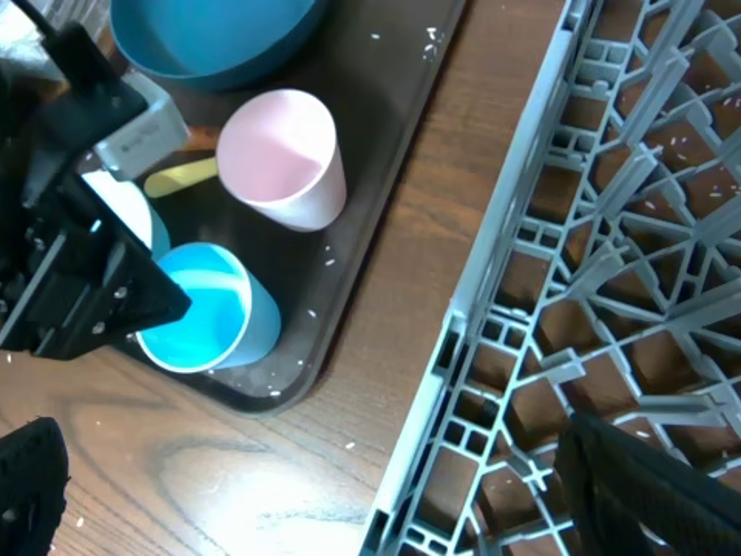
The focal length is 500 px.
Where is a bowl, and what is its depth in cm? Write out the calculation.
Location: (209, 44)
Edges: (118, 44), (303, 44)
Span in pixels = 303 - 118 = 185 px
Real span ~ 15.7 cm
Depth = focal length * real span / span in pixels = 500 * 15.7 / 185 = 42.4 cm
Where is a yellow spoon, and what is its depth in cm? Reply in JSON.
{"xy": [172, 179], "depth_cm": 41.5}
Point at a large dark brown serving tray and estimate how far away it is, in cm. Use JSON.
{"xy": [366, 64], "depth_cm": 39.6}
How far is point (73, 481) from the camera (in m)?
0.385
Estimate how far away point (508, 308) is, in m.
0.308
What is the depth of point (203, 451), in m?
0.360
